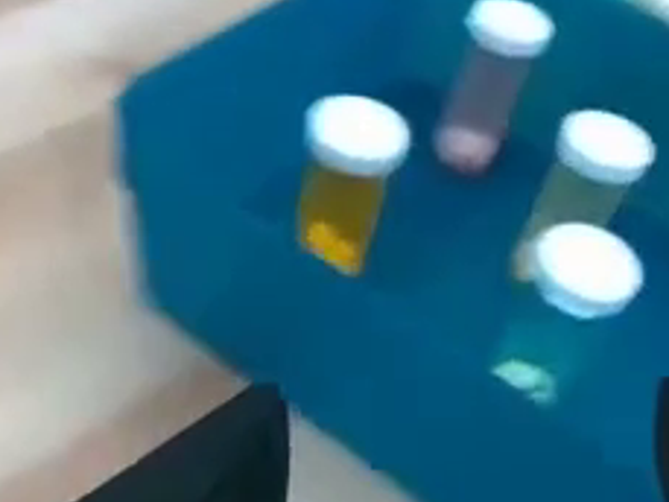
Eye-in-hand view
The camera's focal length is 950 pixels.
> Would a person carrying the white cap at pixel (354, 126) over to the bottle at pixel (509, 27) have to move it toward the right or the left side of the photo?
right
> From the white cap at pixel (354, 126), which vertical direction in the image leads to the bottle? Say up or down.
up
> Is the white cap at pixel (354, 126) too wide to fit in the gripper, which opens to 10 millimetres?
Yes.
